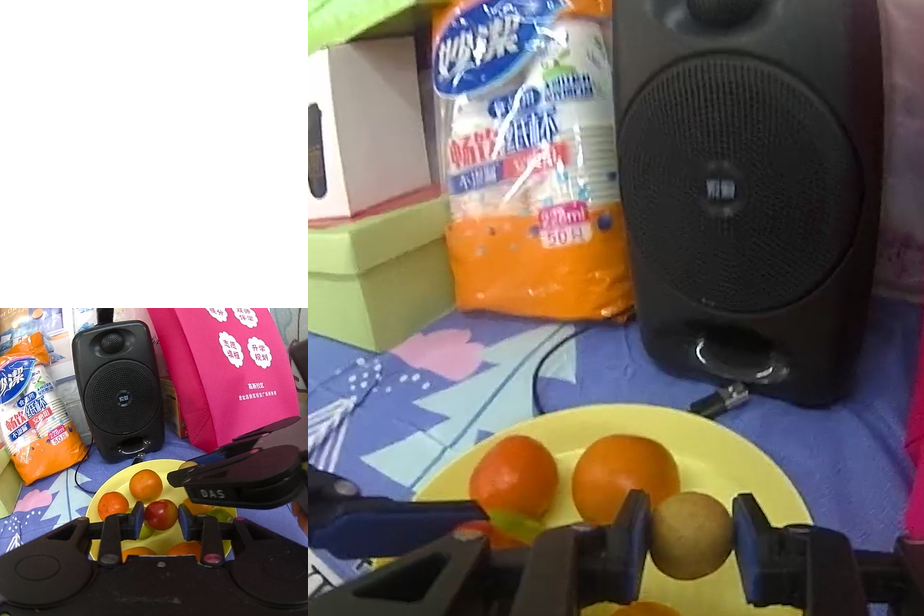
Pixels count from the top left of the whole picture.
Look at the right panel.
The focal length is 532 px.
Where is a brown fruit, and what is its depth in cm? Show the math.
Pixel: (691, 534)
Edges: (691, 491), (691, 581)
Apparent span = 581 - 491 = 90 px
Physical span ≈ 2.2 cm
Distance from the camera = focal length · physical span / apparent span = 532 · 2.2 / 90 = 13.0 cm
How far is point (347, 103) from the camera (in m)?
0.325
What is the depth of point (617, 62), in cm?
21.8
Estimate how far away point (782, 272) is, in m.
0.227
